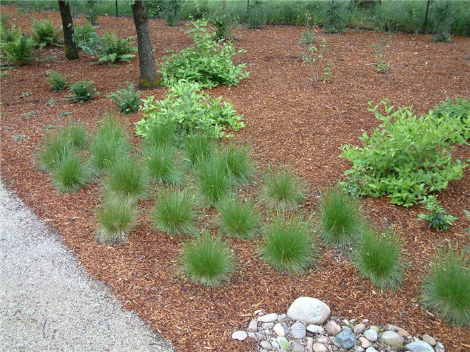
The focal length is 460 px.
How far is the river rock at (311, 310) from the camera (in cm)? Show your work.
Endpoints: (290, 305), (329, 317)
Physical size ≈ 27.6 cm
Apparent size = sqrt((329 - 290)^2 + (317 - 305)^2) = 41 px
Distance from the camera = focal length * physical size / apparent size = 460 * 27.6 / 41 = 309.7 cm
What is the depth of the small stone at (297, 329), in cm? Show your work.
Endpoints: (297, 322), (297, 338)
Physical size ≈ 11.1 cm
Apparent size = 338 - 322 = 16 px
Distance from the camera = focal length * physical size / apparent size = 460 * 11.1 / 16 = 319.1 cm
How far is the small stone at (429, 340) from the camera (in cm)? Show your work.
Endpoints: (422, 335), (436, 344)
Physical size ≈ 10.2 cm
Apparent size = sqrt((436 - 422)^2 + (344 - 335)^2) = 17 px
Distance from the camera = focal length * physical size / apparent size = 460 * 10.2 / 17 = 276.0 cm
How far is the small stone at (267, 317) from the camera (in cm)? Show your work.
Endpoints: (256, 319), (278, 316)
Physical size ≈ 14.6 cm
Apparent size = sqrt((278 - 256)^2 + (319 - 316)^2) = 22 px
Distance from the camera = focal length * physical size / apparent size = 460 * 14.6 / 22 = 305.3 cm
